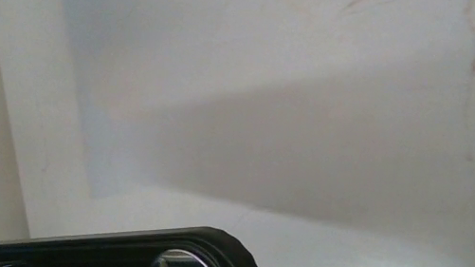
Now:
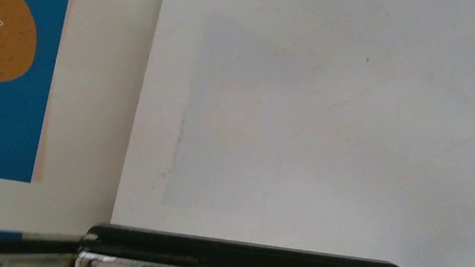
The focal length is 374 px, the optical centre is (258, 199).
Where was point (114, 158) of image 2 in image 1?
[13, 171]
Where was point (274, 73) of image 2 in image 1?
[75, 11]
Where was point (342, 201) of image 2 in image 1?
[160, 131]
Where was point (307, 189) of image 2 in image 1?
[134, 131]
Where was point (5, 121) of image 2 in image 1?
out of view
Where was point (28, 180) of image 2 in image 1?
out of view
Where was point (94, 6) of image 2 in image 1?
out of view
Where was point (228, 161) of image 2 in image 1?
[77, 131]
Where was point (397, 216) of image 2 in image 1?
[203, 125]
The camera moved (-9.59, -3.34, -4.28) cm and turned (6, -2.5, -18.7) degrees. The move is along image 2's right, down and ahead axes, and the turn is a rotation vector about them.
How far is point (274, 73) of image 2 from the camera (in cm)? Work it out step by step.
Same point in image 1: (75, 11)
Lens distortion: small
Without the rotation = (75, 11) rotated by (-6, 2.5, 18.7) degrees = (162, 18)
Shift in x = 162 - 274 = -112 px
Pixels from centre = 162 - 258 = -96 px
Depth = (focal length * move right - pixels from centre * move ahead) / shift = (374 * (-9.59) - (-96) * (-4.28)) / (-112) = (-3586.66 - 410.88) / (-112) = -3997.54 / (-112) = 35.7 cm
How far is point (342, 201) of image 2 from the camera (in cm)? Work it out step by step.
Same point in image 1: (160, 131)
Lens distortion: small
Without the rotation = (160, 131) rotated by (-6, 2.5, 18.7) degrees = (198, 146)
Shift in x = 198 - 342 = -144 px
Pixels from centre = 198 - 258 = -60 px
Depth = (focal length * move right - pixels from centre * move ahead) / shift = (374 * (-9.59) - (-60) * (-4.28)) / (-144) = (-3586.66 - 256.8) / (-144) = -3843.46 / (-144) = 26.7 cm
